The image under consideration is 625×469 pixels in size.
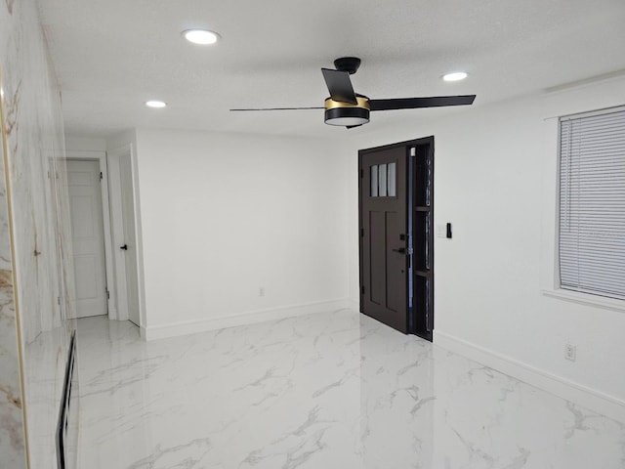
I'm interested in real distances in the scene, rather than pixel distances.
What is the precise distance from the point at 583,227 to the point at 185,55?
9.51 feet

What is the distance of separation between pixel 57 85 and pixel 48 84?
0.72 metres

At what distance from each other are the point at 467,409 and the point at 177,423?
2043 millimetres

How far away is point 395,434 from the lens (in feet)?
9.23

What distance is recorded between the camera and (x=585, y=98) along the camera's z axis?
2.97m

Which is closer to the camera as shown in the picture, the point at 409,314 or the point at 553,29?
the point at 553,29

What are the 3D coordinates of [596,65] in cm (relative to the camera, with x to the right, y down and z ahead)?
(175, -104, 267)

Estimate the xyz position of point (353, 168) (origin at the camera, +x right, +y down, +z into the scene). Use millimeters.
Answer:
(528, -858, 5633)

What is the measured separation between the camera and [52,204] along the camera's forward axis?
2.04 metres

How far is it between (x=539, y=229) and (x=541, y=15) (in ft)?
6.17

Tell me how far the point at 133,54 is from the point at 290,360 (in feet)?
9.48

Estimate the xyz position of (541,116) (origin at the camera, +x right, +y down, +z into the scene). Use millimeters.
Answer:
(1742, -895, 3291)

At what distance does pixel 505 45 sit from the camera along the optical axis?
229cm

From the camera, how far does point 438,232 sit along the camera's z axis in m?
4.35

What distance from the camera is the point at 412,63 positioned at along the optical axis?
258 centimetres

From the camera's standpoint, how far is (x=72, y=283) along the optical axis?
3080 millimetres

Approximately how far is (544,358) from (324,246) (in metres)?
2.99

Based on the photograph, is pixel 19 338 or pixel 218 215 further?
pixel 218 215

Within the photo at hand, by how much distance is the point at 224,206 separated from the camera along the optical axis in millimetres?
5047

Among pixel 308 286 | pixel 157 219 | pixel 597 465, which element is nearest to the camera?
pixel 597 465

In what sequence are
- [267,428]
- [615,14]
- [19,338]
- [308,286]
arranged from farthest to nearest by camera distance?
[308,286]
[267,428]
[615,14]
[19,338]

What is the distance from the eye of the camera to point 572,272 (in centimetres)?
320
